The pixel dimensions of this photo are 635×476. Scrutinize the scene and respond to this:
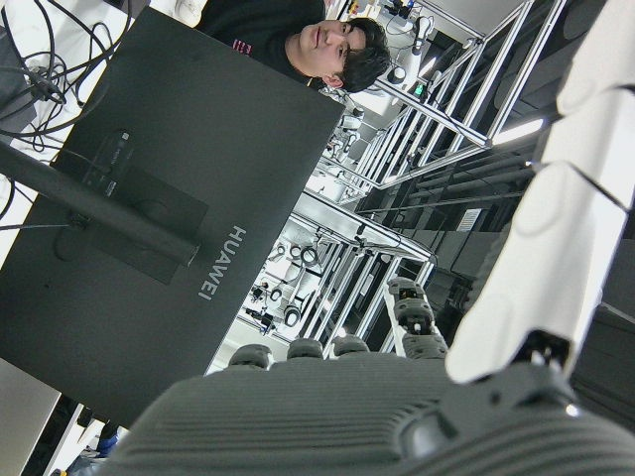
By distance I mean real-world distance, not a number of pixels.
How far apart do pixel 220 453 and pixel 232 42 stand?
145.2 cm

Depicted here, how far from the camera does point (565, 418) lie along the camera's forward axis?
0.075 meters

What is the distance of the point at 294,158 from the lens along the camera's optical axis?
0.621m

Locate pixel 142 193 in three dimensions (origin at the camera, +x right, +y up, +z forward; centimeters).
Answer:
(-23.8, 6.4, 62.0)

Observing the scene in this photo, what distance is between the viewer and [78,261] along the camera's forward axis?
62.3cm

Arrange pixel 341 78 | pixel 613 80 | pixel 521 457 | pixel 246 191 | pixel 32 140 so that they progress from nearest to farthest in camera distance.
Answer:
1. pixel 521 457
2. pixel 613 80
3. pixel 246 191
4. pixel 32 140
5. pixel 341 78

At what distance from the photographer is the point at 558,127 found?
104 millimetres

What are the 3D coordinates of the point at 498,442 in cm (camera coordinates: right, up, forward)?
(3.0, -3.3, 7.6)

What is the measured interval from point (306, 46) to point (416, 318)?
4.214 feet

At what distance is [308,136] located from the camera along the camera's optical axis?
622 millimetres

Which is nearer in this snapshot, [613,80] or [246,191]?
[613,80]

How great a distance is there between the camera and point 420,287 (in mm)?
229

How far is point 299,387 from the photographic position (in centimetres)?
10.6

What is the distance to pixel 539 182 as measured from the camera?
0.101 metres

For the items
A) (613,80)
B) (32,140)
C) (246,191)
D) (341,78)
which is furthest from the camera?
(341,78)

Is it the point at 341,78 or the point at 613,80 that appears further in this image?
the point at 341,78

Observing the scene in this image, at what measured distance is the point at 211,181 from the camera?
619 mm

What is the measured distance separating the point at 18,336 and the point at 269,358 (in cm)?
62.2

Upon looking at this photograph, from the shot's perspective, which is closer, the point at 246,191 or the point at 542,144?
the point at 542,144

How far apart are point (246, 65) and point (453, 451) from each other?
2.059 ft

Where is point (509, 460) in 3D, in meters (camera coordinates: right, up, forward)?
(0.031, -0.036, 0.075)

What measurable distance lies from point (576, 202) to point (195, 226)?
1.862 ft
